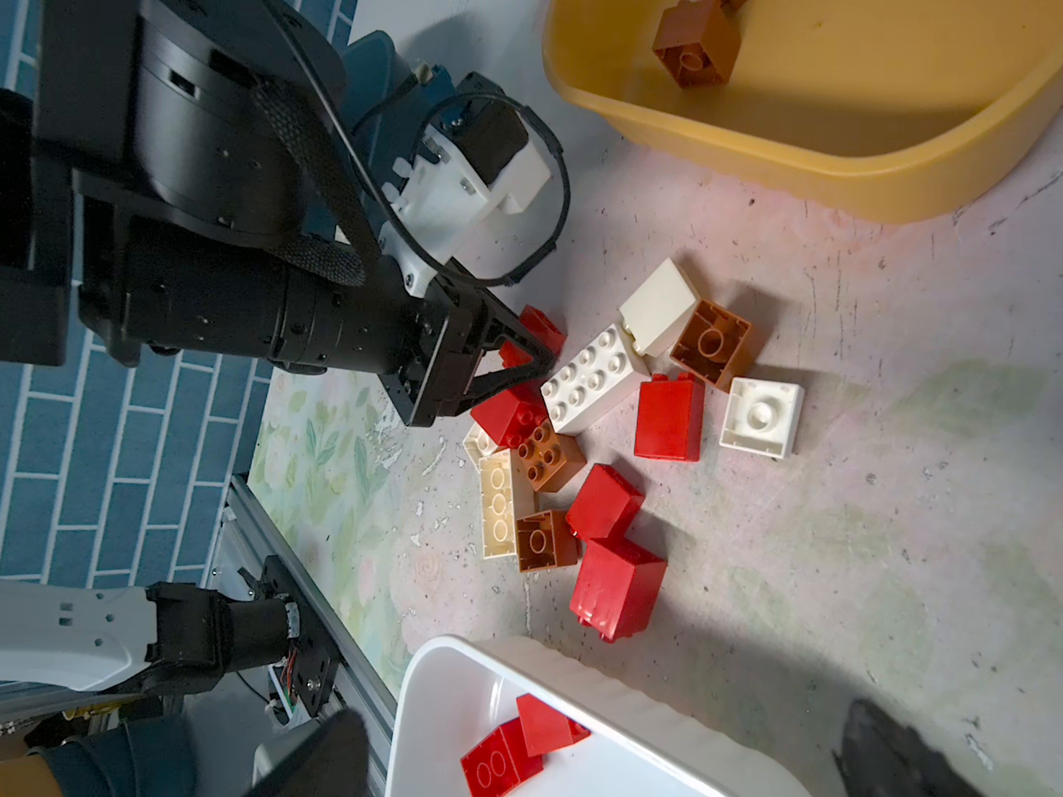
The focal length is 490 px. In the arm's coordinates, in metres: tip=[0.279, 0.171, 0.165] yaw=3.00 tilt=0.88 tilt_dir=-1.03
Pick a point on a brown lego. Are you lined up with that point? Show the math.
Brown lego: at (711, 349)
Going straight down, the gripper lands at: (805, 620)
Gap right in the picture ~ -0.032 m
Gap up in the picture ~ 0.122 m
Picture right, in the arm's axes = (cos(yaw), sin(yaw)) = (cos(3.00), sin(3.00)) = (-0.990, 0.141)
Picture up, in the arm's axes = (-sin(yaw), cos(yaw)) = (-0.141, -0.990)
Move = gap right * picture right + gap up * picture up = -0.032 * (-0.990, 0.141) + 0.122 * (-0.141, -0.990) = (0.014, -0.125) m
New position = tip + move = (0.279, 0.171) + (0.014, -0.125) = (0.293, 0.046) m
Length of the move = sqrt(0.014**2 + (-0.125)**2) = 0.126 m
Lined up (within 0.02 m)? 0.126 >= 0.02, so no
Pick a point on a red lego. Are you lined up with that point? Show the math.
Red lego: at (500, 766)
Going straight down, the gripper lands at: (805, 620)
Gap right in the picture ~ -0.176 m
Gap up in the picture ~ -0.093 m
Picture right, in the arm's axes = (cos(yaw), sin(yaw)) = (cos(3.00), sin(3.00)) = (-0.990, 0.141)
Picture up, in the arm's axes = (-sin(yaw), cos(yaw)) = (-0.141, -0.990)
Move = gap right * picture right + gap up * picture up = -0.176 * (-0.990, 0.141) + (-0.093) * (-0.141, -0.990) = (0.187, 0.067) m
New position = tip + move = (0.279, 0.171) + (0.187, 0.067) = (0.466, 0.238) m
Length of the move = sqrt(0.187**2 + 0.067**2) = 0.199 m
Lined up (within 0.02 m)? 0.199 >= 0.02, so no
